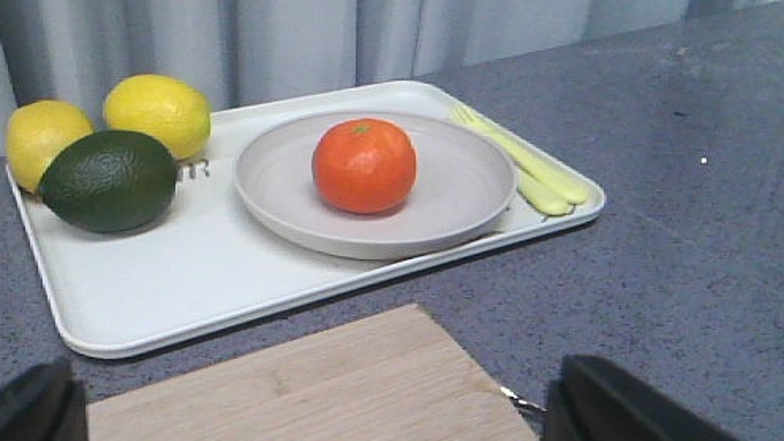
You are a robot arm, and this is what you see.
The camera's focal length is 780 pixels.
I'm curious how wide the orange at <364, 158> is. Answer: 69 mm
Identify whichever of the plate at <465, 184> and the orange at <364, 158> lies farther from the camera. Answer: The plate
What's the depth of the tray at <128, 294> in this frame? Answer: 455 mm
